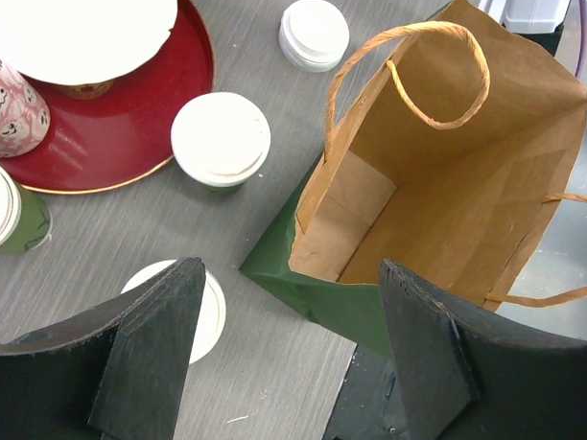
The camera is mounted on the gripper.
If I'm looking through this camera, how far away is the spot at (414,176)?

Approximately 0.450 metres.

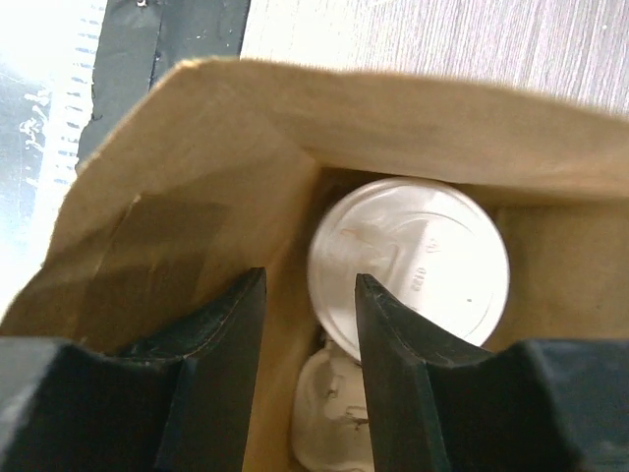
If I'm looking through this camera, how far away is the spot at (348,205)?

Approximately 0.162 metres.

